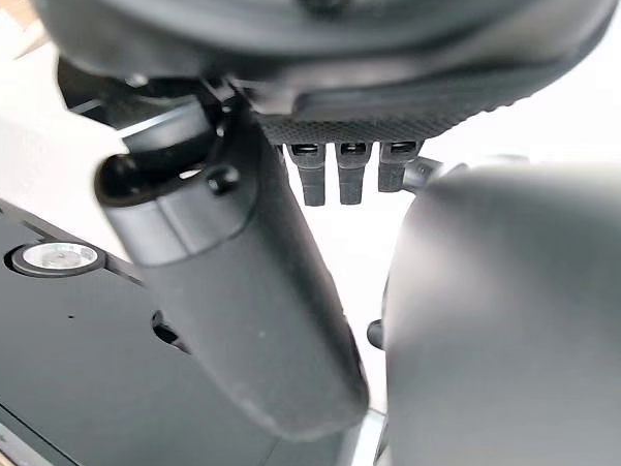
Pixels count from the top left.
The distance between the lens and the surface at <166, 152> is 6.1 cm.
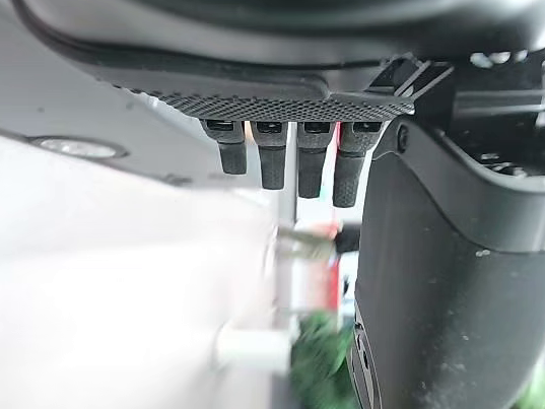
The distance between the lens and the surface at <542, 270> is 5.2 cm.
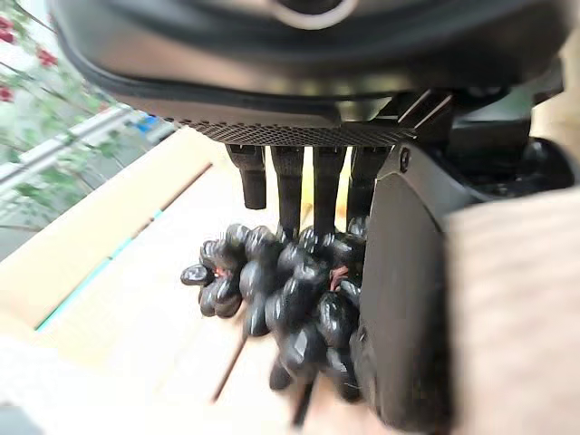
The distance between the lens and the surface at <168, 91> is 5.9 cm.
